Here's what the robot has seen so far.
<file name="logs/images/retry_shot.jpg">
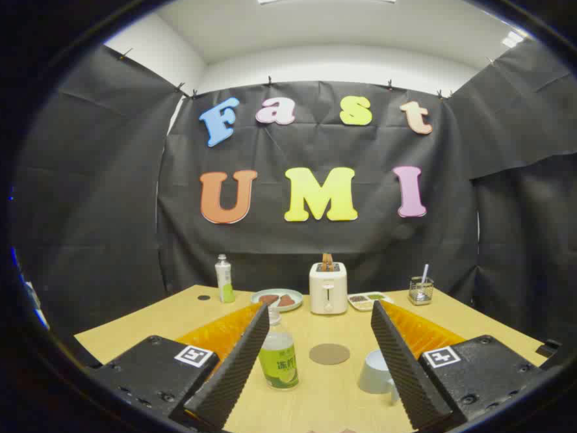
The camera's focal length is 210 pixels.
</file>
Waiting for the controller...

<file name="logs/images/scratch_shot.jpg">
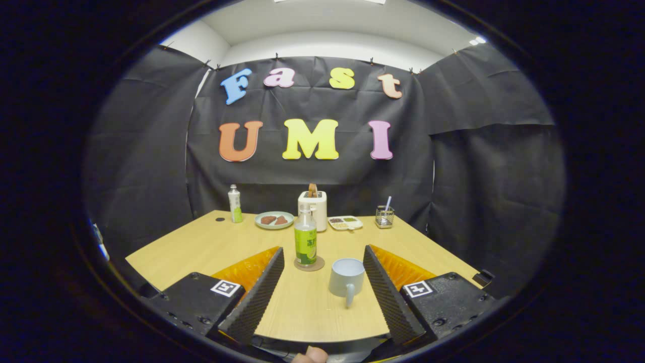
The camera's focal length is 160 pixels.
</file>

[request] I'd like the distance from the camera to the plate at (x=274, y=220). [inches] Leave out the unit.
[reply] 31.7
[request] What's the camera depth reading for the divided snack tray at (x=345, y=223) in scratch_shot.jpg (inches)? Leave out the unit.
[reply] 30.6
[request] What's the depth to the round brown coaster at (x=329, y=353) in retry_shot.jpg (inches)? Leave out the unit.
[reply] 14.9
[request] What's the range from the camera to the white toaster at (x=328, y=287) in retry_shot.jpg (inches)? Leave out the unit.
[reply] 24.4
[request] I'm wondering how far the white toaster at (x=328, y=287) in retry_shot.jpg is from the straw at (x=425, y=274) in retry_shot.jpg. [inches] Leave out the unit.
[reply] 15.8
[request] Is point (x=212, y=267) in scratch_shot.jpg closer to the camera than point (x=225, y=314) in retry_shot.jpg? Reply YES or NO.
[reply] YES
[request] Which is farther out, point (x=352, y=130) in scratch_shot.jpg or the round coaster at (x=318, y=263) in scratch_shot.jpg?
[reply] point (x=352, y=130) in scratch_shot.jpg
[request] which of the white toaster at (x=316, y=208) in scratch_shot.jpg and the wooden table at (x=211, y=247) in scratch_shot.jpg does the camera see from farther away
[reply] white toaster
